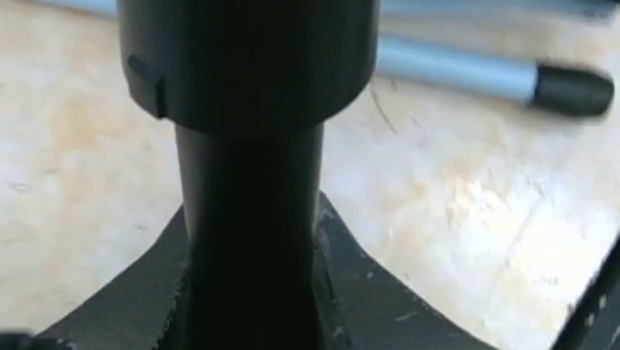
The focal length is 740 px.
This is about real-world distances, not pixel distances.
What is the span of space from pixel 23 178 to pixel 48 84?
36 millimetres

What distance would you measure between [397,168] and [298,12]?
0.193 m

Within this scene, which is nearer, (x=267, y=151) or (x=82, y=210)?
(x=267, y=151)

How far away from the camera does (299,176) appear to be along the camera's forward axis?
0.093m

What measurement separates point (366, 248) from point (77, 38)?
0.132 m

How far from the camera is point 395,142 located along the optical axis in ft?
0.874

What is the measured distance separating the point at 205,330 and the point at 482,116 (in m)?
0.185

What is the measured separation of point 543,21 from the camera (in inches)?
11.03

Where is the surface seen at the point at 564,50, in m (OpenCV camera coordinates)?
(0.094, -0.047, 0.278)

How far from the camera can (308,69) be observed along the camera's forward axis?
0.257 feet

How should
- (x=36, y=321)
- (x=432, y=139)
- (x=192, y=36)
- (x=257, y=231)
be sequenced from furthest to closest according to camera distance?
(x=432, y=139)
(x=36, y=321)
(x=257, y=231)
(x=192, y=36)

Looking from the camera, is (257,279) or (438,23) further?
(438,23)

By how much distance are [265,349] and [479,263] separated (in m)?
0.163

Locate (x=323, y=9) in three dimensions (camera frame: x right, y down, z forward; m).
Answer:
(0.001, -0.017, 0.076)

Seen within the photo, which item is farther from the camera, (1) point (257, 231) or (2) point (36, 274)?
(2) point (36, 274)

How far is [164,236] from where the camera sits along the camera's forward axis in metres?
0.116

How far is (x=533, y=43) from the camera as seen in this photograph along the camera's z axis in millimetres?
278

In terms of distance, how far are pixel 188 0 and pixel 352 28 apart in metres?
0.019

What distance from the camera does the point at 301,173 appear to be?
9.3 cm

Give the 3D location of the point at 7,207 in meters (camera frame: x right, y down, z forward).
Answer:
(-0.107, 0.011, 0.255)

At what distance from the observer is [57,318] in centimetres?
24.7

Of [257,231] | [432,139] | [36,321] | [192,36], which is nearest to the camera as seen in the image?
[192,36]

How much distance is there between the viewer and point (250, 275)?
10.0cm
